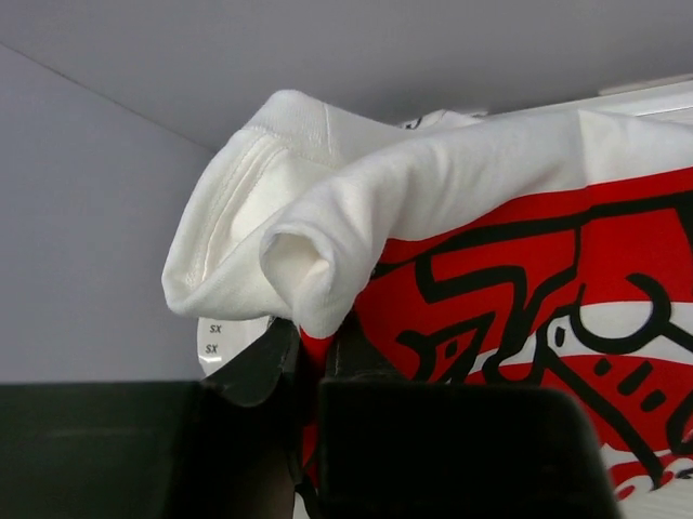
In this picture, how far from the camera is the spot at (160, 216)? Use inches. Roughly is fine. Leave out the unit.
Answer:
17
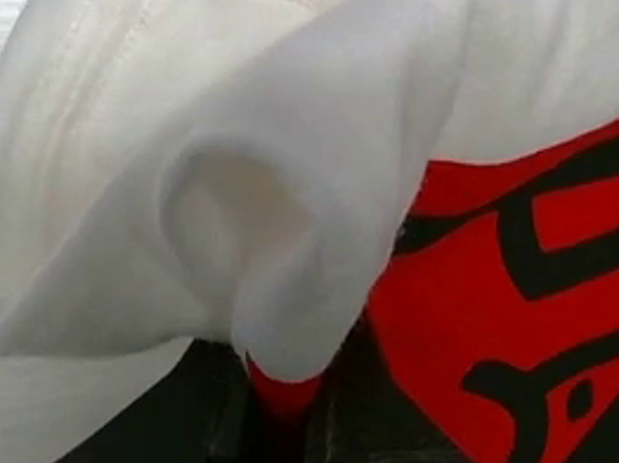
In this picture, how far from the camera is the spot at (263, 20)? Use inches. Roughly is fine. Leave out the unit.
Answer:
6
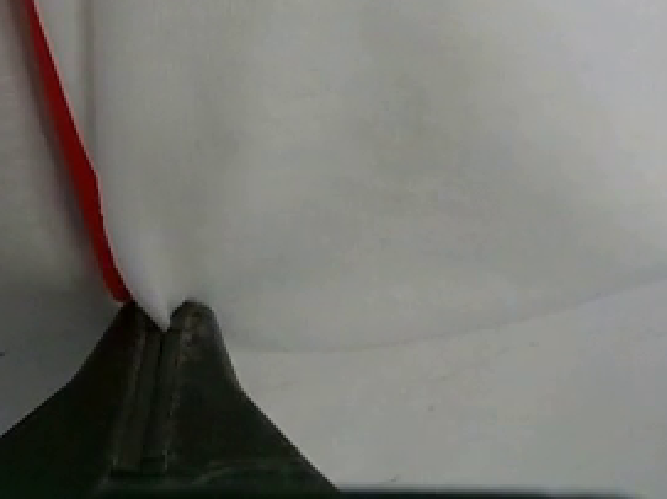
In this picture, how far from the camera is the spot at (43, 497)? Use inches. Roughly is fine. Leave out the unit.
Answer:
3
